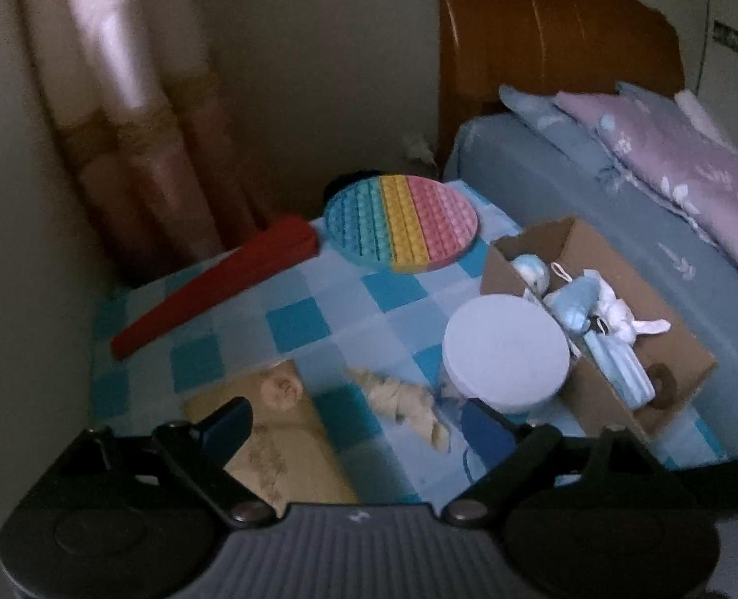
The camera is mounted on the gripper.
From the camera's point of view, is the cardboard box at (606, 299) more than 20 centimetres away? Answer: yep
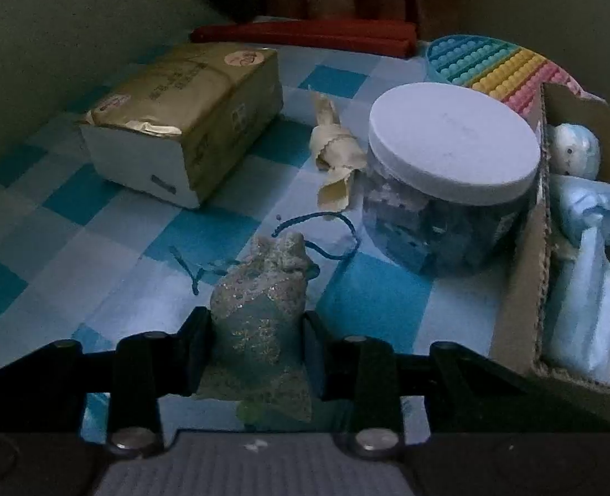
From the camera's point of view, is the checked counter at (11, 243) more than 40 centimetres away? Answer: nope
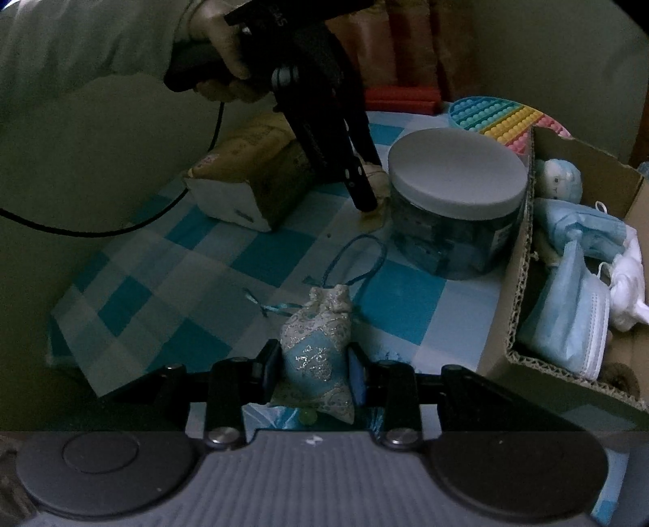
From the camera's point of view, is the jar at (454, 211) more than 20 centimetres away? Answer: nope
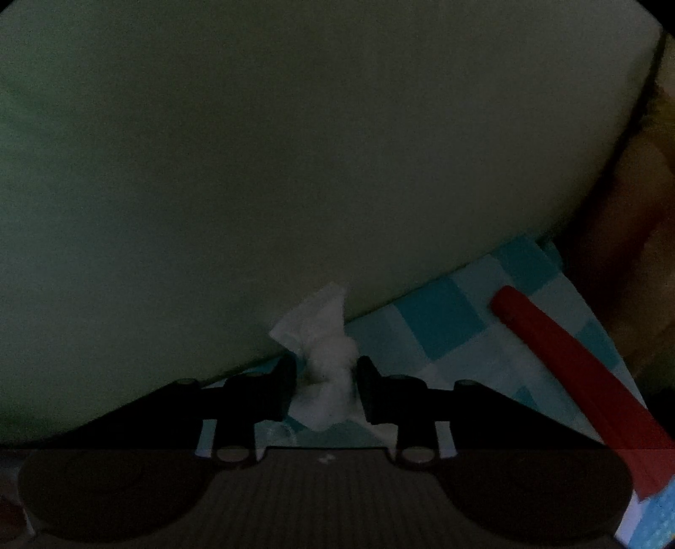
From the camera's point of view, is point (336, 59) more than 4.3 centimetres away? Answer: yep
